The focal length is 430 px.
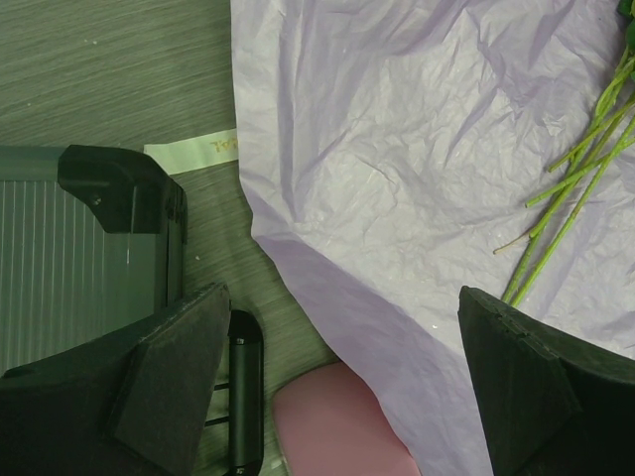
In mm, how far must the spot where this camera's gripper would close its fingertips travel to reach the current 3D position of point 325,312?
143

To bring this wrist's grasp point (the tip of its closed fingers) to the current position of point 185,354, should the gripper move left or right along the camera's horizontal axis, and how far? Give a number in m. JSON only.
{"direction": "left", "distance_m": 0.042}

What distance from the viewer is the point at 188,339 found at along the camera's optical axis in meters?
0.113

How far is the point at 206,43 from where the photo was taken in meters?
0.358

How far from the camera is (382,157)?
34.9 cm

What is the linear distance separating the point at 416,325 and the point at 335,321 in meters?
0.103

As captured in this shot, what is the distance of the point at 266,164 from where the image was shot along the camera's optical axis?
312 millimetres

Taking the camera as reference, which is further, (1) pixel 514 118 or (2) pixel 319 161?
(1) pixel 514 118

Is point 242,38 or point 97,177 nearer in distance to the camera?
point 97,177

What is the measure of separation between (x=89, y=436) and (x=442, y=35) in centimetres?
35.4

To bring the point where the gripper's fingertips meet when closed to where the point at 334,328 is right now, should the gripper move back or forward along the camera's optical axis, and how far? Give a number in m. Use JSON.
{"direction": "forward", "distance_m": 0.129}

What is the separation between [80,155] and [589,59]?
44.6 centimetres

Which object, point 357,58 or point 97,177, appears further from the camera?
point 357,58

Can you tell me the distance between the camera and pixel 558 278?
1.234ft

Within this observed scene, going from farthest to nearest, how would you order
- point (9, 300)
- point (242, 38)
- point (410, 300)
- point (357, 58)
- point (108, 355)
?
point (410, 300) → point (357, 58) → point (242, 38) → point (9, 300) → point (108, 355)

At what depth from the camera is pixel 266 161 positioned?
1.019 ft

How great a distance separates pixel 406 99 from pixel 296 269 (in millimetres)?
165

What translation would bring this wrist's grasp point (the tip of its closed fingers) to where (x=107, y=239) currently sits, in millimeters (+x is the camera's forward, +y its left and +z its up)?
(90, 121, 18)

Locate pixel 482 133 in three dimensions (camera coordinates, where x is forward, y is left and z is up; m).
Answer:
(0.369, -0.147, 0.093)

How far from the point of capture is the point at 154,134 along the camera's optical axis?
1.140 feet

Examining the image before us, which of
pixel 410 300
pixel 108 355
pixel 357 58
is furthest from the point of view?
pixel 410 300

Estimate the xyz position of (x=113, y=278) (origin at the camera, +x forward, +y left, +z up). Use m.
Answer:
(0.238, 0.109, -0.022)

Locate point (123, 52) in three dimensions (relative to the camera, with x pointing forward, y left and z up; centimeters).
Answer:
(35.0, 15.3, 14.7)

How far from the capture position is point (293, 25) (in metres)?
0.274

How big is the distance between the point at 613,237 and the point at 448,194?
6.77 inches

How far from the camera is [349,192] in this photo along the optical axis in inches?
13.59

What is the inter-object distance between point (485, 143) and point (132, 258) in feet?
0.977
